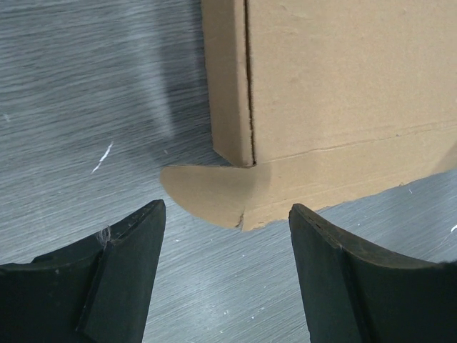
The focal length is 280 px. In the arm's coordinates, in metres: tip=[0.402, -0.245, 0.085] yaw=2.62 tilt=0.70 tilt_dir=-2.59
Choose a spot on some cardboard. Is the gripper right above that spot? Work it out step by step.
Cardboard: pixel (333, 93)
Spot straight below the gripper: (212, 191)
Offset right in the image ≈ 0.071 m
Offset up in the image ≈ 0.058 m
Image right, in the arm's axes = (cos(yaw), sin(yaw)) = (cos(2.62), sin(2.62)) = (-0.867, 0.498)
Image up, in the arm's axes = (-sin(yaw), cos(yaw)) = (-0.498, -0.867)
Move = offset right * image right + offset up * image up = 0.071 * (-0.867, 0.498) + 0.058 * (-0.498, -0.867) = (-0.090, -0.015) m
Goal = tip + move = (0.402, -0.245) + (-0.090, -0.015) = (0.312, -0.260) m
Length of the move = sqrt((-0.090)^2 + (-0.015)^2) = 0.091 m
Lined up (within 0.02 m)? 0.091 >= 0.02, so no
